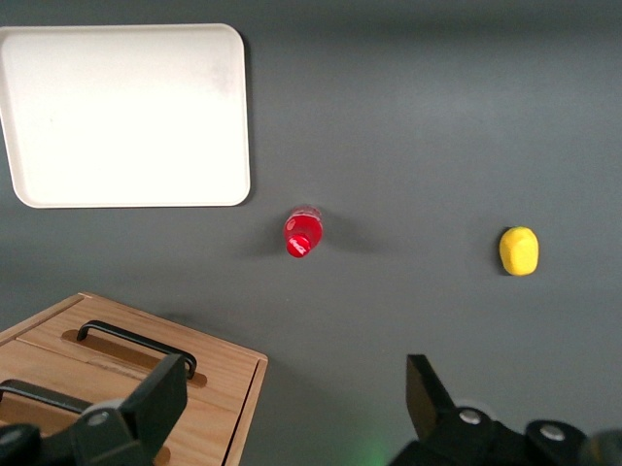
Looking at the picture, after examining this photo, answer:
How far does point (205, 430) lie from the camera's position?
44.6cm

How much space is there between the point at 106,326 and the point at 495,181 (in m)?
0.617

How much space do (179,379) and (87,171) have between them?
57.7 cm

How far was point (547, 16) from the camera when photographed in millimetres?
545

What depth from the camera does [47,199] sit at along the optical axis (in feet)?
1.981

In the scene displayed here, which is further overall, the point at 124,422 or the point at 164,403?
the point at 164,403

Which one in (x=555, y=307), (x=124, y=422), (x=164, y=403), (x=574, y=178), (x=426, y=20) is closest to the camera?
(x=124, y=422)

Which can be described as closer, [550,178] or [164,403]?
[164,403]

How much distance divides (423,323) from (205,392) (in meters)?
0.366

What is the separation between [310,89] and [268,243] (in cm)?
24.9

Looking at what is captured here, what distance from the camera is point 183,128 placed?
22.80 inches

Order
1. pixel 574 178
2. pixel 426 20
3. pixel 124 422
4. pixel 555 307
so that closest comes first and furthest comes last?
pixel 124 422
pixel 426 20
pixel 574 178
pixel 555 307

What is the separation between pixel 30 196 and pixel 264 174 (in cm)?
38.5

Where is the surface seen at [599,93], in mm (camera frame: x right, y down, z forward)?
(433, -214, 566)

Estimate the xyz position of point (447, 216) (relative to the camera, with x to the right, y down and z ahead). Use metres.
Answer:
(0.213, -0.028, 0.604)

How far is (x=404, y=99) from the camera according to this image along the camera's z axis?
0.569m

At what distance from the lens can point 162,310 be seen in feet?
2.101

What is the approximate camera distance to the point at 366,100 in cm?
57.0

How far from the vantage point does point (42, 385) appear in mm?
422

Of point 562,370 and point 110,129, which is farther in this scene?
point 562,370

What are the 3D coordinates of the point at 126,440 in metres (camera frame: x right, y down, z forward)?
(-0.042, 0.046, 0.083)

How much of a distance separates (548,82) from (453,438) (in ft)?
2.096

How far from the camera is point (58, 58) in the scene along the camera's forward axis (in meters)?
0.561
